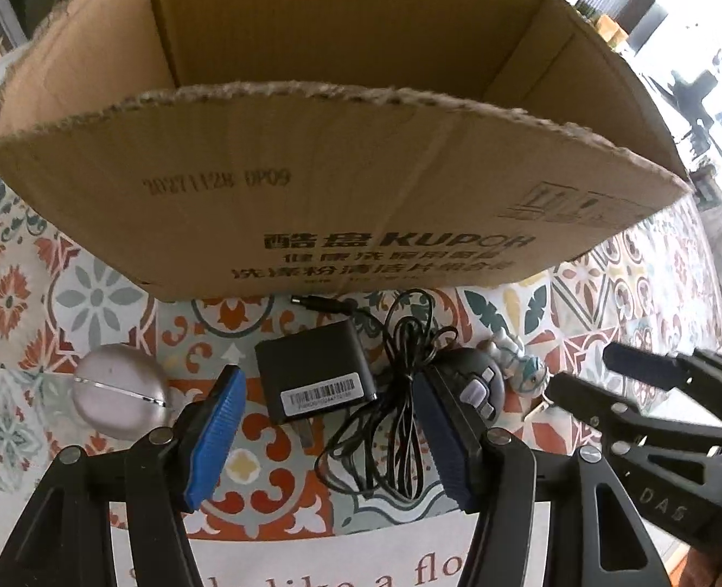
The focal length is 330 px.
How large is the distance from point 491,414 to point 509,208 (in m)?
0.12

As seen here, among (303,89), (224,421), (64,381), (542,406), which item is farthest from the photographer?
(542,406)

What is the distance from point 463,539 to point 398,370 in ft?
0.44

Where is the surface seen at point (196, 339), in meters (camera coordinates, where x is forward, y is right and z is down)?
(0.169, -0.091, 0.026)

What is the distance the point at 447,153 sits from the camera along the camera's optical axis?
0.208ft

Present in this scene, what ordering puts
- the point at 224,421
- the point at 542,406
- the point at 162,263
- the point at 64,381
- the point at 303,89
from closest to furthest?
the point at 303,89, the point at 224,421, the point at 162,263, the point at 64,381, the point at 542,406

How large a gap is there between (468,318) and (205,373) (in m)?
0.16

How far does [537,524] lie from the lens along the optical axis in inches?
7.12

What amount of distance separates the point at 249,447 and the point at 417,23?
26.3cm

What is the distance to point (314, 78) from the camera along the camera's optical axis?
18.7 cm

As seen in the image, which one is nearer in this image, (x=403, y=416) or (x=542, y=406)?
(x=403, y=416)

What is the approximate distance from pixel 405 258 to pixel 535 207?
5.8 cm

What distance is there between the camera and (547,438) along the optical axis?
198 mm

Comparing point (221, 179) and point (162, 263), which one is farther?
point (162, 263)

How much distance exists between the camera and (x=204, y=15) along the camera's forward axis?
119 mm

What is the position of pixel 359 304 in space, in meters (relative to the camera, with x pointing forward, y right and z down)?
(0.193, -0.001, 0.006)

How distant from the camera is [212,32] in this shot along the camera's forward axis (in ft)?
0.44

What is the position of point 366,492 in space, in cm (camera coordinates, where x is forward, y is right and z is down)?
(16.6, 0.6, 11.3)

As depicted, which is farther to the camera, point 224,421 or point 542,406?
point 542,406

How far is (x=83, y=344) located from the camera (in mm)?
150

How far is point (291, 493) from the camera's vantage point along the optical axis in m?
0.16

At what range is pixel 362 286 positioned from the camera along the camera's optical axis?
179 mm

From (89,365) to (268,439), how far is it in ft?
0.35
